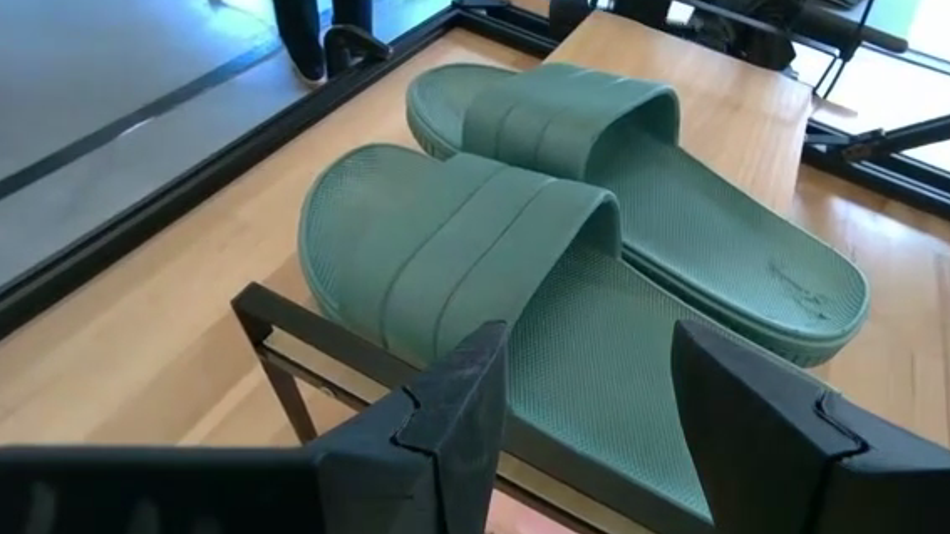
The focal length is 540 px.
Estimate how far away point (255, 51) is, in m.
2.213
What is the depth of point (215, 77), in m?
2.048
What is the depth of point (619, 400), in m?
0.205
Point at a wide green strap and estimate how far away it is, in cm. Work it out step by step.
Location: (453, 261)
Edge pixels: (360, 319), (571, 183)
Apparent size = √((571 − 360)² + (319 − 183)²) = 251 px
Actual size ≈ 9.9 cm
Distance from the camera = focal length × actual size ÷ apparent size = 540 × 9.9 ÷ 251 = 21.3 cm
